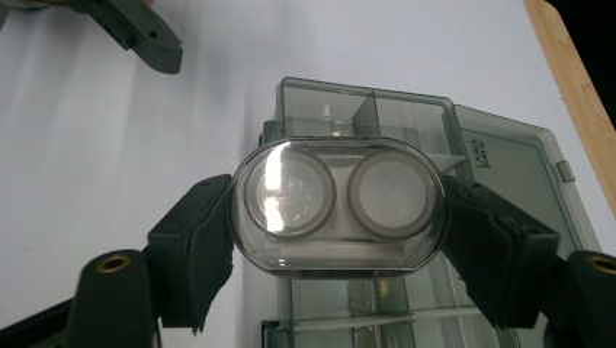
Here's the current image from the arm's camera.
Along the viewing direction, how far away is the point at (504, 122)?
It's 270 millimeters away.
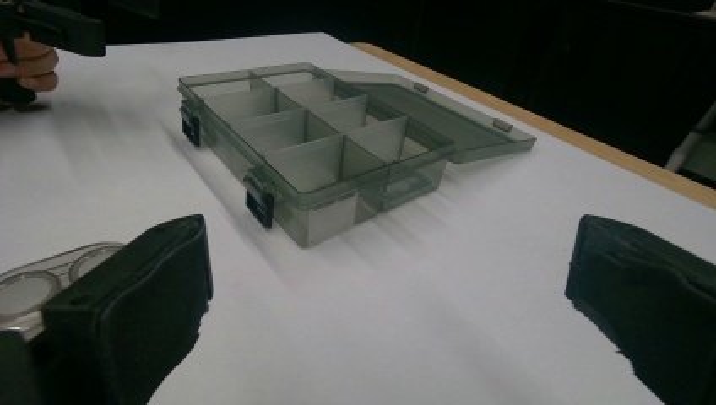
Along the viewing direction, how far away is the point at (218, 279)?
It's 197 millimeters away.
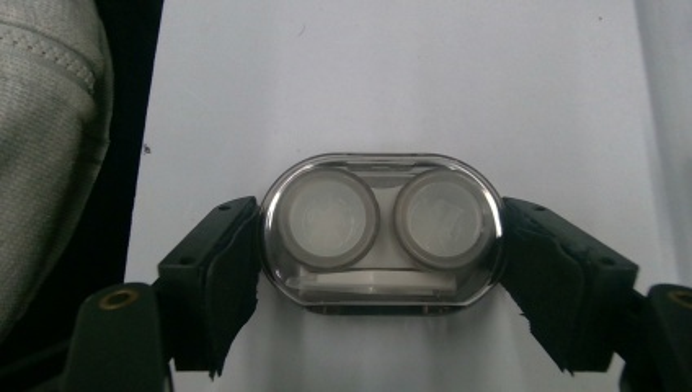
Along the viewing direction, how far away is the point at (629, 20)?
It's 119 millimeters away.
